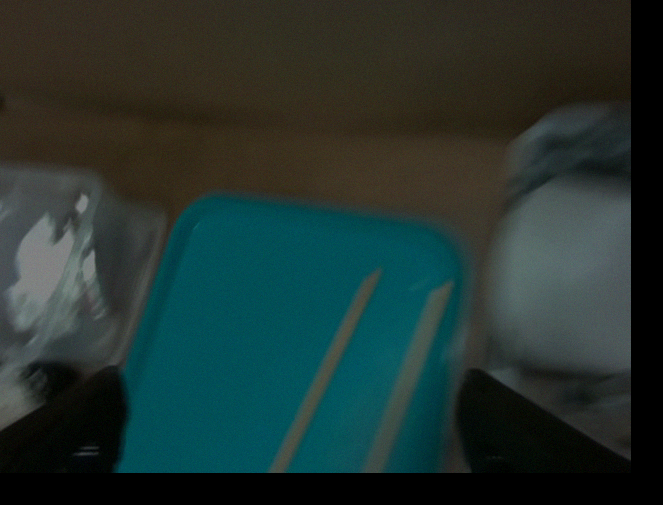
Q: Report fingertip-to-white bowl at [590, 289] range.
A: That's about 18.7 centimeters.
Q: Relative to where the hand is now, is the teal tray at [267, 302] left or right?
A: The answer is left.
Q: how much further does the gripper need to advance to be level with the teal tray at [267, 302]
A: Approximately 27.6 centimeters.
